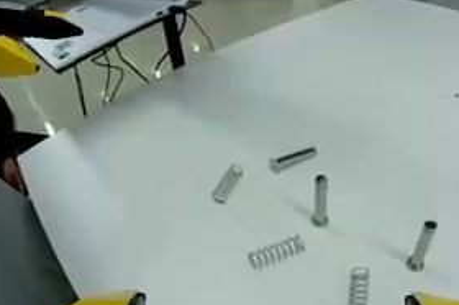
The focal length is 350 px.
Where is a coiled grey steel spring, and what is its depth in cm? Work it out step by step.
Pixel: (292, 246)
Edges: (249, 262), (302, 243)
Span in the image = sqrt((302 - 249)^2 + (262 - 243)^2) = 56 px
True span: about 5.3 cm
Distance = focal length * true span / span in the image = 350 * 5.3 / 56 = 33.1 cm
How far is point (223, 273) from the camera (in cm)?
30.3
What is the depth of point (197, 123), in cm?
50.9
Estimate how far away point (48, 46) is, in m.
0.506
